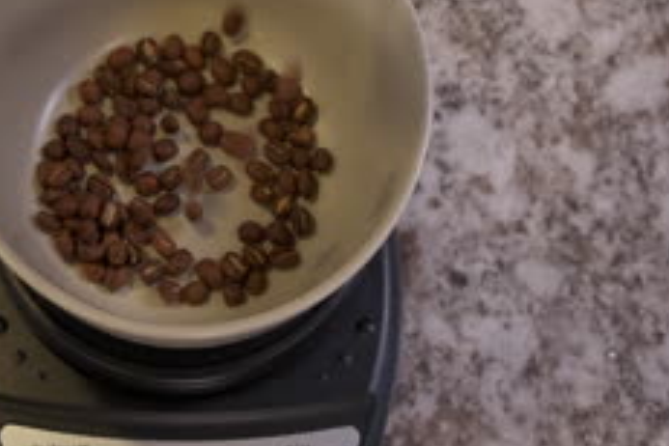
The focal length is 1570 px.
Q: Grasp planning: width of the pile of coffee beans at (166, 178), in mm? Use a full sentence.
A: The pile of coffee beans at (166, 178) has a width of 92 millimetres.
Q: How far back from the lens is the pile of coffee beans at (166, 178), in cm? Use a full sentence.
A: Looking through the camera, the pile of coffee beans at (166, 178) is about 49.3 centimetres away.
